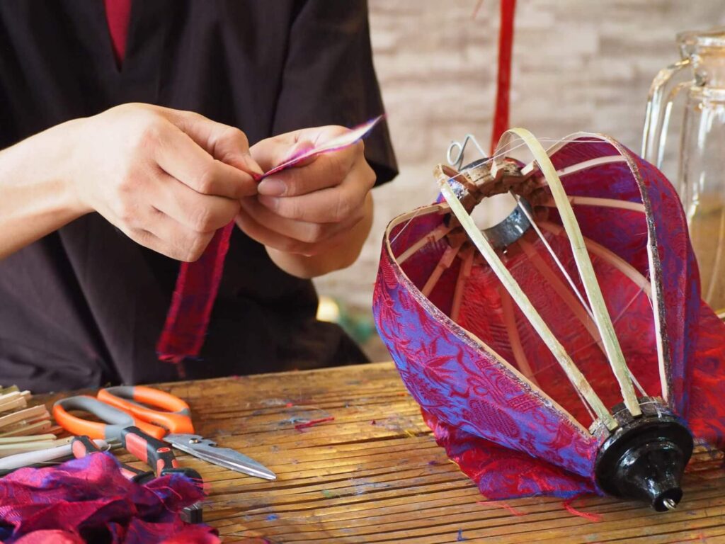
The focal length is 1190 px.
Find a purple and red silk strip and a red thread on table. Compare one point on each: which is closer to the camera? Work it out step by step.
Purple and red silk strip: pixel (212, 270), depth ≈ 102.0 cm
Red thread on table: pixel (501, 506), depth ≈ 84.6 cm
Comparison: 84.6 < 102.0
Closer: red thread on table
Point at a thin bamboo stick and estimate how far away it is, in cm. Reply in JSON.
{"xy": [581, 268], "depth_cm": 82.9}
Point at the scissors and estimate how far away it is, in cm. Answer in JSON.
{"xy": [153, 424], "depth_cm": 96.4}
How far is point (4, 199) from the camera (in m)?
1.008
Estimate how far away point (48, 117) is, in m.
1.161
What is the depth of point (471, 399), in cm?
84.1
